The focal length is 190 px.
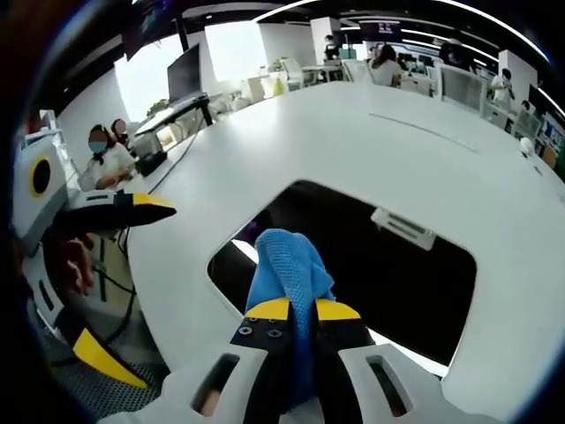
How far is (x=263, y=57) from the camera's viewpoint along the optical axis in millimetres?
3747

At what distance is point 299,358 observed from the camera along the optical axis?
7.6 cm

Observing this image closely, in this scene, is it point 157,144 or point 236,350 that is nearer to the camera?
point 236,350

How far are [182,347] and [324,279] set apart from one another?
142mm

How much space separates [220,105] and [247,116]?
179.49 inches

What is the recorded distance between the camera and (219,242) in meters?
0.190

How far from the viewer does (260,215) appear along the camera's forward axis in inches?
8.04

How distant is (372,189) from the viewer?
8.21 inches

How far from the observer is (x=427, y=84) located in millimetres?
1429

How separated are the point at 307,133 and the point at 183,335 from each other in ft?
1.218

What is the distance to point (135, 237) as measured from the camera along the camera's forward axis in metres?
0.223

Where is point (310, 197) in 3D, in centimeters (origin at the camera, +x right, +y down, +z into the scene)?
(1.9, -2.2, 21.1)

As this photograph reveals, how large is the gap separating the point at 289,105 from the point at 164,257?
556mm

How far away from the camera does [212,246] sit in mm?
188

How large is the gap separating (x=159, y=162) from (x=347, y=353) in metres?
0.565

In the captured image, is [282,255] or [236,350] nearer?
[236,350]

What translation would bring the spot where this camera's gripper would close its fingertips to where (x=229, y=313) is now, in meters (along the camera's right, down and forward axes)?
(-0.066, 0.027, 0.009)

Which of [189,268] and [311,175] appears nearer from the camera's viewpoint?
[189,268]

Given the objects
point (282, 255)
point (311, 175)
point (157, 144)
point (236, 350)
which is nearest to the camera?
point (236, 350)

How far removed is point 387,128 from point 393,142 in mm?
71

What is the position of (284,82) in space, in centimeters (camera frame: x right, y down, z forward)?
(-18.2, -266.1, 300.7)

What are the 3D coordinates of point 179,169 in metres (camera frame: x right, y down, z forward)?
(-0.253, -0.105, 0.348)

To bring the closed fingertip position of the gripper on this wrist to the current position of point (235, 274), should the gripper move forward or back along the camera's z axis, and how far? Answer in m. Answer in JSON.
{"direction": "forward", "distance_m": 0.031}

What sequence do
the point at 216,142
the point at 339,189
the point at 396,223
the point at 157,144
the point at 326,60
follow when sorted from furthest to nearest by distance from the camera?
the point at 326,60 > the point at 157,144 > the point at 216,142 > the point at 339,189 > the point at 396,223

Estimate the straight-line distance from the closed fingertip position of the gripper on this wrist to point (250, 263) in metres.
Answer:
0.064

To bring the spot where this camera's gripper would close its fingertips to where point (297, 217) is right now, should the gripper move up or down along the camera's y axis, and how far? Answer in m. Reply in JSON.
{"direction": "up", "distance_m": 0.054}

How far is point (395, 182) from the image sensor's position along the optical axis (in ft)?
0.693
